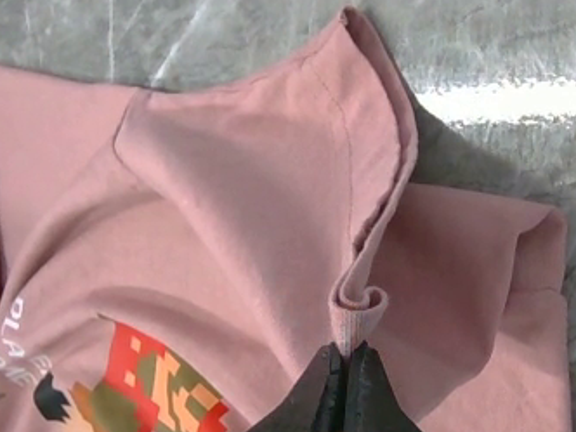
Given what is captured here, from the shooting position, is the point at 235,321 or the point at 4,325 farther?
the point at 4,325

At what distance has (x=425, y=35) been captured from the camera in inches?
8.71

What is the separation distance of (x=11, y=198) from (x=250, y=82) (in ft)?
0.701

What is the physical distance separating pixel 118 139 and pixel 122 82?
43 mm

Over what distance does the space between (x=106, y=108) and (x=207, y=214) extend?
105 millimetres

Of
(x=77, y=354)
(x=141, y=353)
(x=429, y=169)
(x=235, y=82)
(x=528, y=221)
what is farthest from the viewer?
(x=77, y=354)

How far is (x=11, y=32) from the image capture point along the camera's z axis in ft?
1.307

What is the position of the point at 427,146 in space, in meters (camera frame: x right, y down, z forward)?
(0.046, -0.023, 0.225)

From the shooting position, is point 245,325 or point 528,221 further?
point 245,325

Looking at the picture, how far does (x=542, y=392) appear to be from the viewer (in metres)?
0.198

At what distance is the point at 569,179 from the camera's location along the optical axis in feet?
0.635

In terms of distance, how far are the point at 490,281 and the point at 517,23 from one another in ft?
0.252

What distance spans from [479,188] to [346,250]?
49 mm

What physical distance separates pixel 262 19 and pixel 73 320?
19.0 centimetres

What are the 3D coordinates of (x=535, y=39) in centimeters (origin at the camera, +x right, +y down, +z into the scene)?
(7.2, -5.2, 19.6)

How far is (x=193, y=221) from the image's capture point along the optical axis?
0.888 feet

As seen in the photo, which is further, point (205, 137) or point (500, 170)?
point (205, 137)

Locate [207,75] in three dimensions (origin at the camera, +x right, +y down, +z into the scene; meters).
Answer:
(-0.032, -0.057, 0.293)

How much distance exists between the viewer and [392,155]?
22.0cm

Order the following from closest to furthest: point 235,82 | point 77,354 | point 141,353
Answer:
point 235,82 < point 141,353 < point 77,354

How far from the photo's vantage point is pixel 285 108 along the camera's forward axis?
0.839ft

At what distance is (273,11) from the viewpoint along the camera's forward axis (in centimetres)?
26.5

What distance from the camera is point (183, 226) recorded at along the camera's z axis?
1.026 feet
